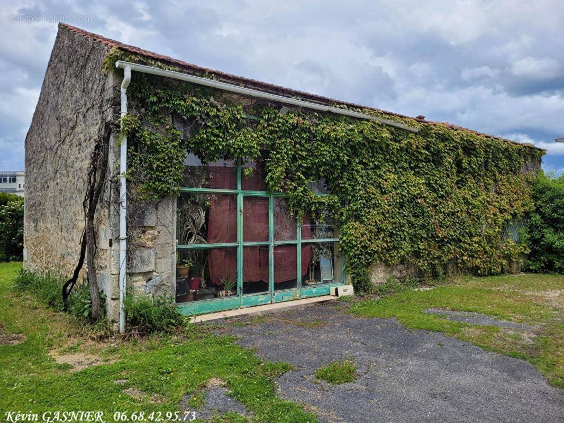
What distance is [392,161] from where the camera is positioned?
331 inches

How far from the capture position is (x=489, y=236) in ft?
33.7

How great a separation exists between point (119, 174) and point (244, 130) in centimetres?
215

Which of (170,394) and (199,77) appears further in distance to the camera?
(199,77)

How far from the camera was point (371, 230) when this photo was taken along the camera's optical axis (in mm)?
7883

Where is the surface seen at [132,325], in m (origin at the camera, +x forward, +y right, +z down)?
(4.95, -1.99, 1.51)

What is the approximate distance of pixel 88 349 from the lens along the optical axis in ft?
14.8

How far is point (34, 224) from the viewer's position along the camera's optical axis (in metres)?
9.14

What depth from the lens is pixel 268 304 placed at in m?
6.67

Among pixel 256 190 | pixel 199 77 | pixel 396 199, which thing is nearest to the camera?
pixel 199 77

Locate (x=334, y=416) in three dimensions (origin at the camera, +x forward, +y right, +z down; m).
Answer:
(2.99, 0.42, 1.64)

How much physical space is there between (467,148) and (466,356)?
7247 mm

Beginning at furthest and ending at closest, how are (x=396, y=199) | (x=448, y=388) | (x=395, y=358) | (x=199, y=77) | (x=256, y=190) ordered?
(x=396, y=199), (x=256, y=190), (x=199, y=77), (x=395, y=358), (x=448, y=388)

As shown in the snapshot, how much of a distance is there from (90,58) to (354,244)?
5852 millimetres

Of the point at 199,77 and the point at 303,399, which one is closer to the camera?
the point at 303,399

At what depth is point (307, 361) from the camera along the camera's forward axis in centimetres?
414

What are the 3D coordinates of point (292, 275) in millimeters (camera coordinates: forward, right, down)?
(7094, 196, 1208)

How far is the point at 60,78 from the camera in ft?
25.6

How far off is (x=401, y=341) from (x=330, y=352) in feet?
3.43

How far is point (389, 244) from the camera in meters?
8.17

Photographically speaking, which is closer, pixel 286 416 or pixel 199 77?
pixel 286 416

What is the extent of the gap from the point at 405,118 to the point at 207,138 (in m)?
5.08

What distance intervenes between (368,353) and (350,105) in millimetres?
5174
